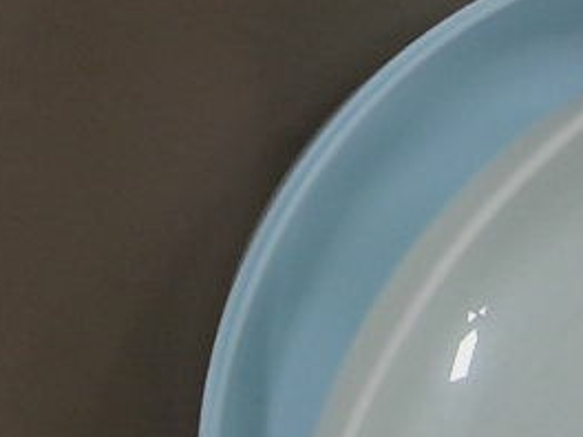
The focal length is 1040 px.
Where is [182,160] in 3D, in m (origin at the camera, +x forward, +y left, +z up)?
(0.200, 0.021, 0.011)

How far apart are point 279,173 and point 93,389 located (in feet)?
0.183

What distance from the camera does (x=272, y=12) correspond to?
0.199m

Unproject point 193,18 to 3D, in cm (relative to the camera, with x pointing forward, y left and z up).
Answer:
(19.4, 1.9, 3.8)

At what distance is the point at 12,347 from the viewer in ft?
0.647

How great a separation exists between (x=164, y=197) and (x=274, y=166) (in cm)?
2.3

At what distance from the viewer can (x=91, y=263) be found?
0.199m

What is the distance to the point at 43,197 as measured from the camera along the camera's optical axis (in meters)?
0.192

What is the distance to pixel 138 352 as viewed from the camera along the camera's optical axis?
0.679ft

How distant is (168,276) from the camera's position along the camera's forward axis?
0.205m

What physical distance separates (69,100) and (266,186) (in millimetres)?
43

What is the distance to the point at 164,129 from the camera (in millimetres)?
197

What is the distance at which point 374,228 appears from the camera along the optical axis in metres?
0.194

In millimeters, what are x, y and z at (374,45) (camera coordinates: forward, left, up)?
(208, -17, 35)

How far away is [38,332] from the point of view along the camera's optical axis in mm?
198

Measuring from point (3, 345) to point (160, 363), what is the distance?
0.103 ft
